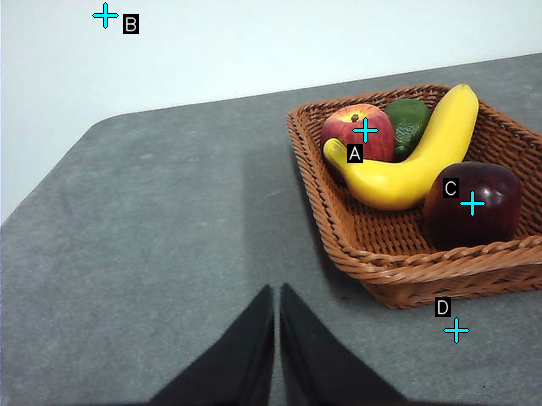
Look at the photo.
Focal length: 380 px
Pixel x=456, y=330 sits 24.1 centimeters from the camera.
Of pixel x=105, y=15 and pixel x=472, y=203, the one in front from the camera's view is pixel x=472, y=203.
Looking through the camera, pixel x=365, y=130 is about 33.9 centimeters away.
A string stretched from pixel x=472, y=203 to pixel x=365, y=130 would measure 12.0 centimeters.
